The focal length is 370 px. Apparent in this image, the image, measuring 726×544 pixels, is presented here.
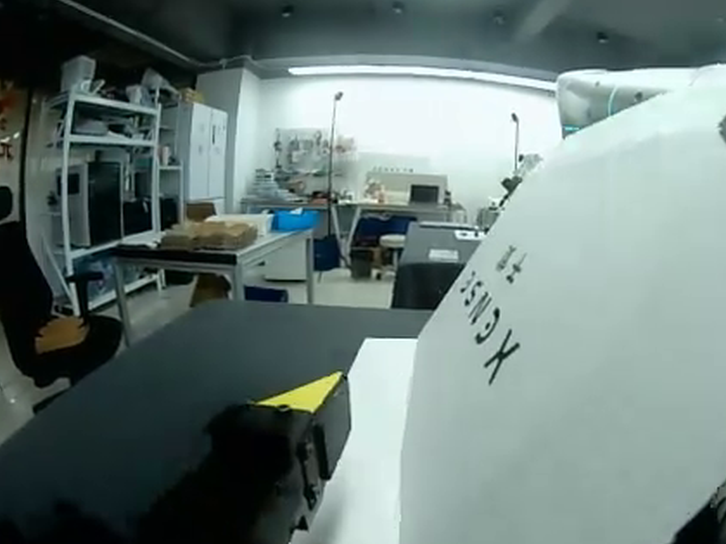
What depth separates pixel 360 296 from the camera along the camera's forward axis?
10.613 ft

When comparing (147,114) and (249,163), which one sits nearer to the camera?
(147,114)

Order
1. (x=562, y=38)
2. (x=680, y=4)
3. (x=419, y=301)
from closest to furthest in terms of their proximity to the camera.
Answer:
1. (x=419, y=301)
2. (x=680, y=4)
3. (x=562, y=38)

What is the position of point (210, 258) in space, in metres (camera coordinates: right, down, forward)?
(-0.596, -0.046, 1.322)

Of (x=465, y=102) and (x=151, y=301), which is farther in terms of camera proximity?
(x=465, y=102)

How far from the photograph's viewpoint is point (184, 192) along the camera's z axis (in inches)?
131.58

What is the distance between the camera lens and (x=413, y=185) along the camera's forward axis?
169.02 inches

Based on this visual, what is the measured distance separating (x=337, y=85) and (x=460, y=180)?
2.075 metres

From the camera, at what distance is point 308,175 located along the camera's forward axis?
4609 millimetres

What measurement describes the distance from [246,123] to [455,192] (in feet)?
9.318

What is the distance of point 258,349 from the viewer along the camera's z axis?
555 mm

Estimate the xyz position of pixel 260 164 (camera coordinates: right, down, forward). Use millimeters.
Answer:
(-1425, -1405, 4634)

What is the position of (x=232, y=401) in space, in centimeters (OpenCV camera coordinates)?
(-16.7, 16.0, 41.4)

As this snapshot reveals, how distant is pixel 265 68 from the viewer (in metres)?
4.134

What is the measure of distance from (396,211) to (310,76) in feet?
7.304

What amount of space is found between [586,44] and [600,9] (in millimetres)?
801

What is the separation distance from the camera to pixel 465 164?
4.377 metres

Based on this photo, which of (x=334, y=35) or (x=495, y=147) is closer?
(x=334, y=35)

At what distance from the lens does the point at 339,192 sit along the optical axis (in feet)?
15.067

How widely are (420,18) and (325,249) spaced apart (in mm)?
3070

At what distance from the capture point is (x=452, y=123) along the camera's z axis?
4.293 meters

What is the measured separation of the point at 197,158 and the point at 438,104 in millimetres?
3001

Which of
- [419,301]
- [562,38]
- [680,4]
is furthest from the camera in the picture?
[562,38]
